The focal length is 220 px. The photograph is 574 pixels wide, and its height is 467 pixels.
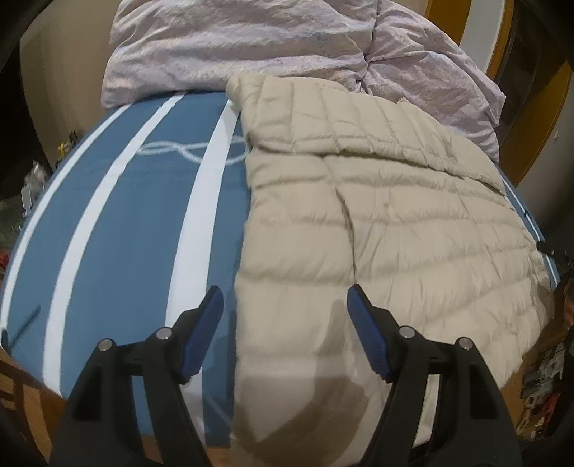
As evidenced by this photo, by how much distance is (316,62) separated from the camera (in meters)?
0.364

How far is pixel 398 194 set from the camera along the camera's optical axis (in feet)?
0.653

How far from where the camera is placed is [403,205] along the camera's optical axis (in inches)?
7.48

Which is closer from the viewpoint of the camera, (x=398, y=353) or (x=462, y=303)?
(x=398, y=353)

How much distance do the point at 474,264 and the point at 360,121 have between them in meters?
0.210

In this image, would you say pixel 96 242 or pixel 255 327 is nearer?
pixel 255 327

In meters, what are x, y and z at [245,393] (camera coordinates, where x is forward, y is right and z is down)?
(0.090, -0.020, 0.080)

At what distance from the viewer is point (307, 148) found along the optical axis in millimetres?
212

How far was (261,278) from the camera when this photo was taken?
0.418 feet

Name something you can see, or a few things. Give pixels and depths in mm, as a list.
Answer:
- beige quilted coat (377, 223): 170 mm
- blue white-striped bed cover (118, 230): 159 mm

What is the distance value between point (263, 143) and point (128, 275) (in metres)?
0.172

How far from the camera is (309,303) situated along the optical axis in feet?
0.405

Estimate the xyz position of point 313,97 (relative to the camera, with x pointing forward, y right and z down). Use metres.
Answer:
(0.251, 0.037, -0.184)

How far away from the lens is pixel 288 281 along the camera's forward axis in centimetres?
12.9

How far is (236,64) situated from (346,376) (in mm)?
519

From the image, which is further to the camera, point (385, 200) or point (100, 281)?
point (385, 200)

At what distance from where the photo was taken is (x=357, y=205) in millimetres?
176

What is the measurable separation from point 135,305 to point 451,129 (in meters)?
0.751
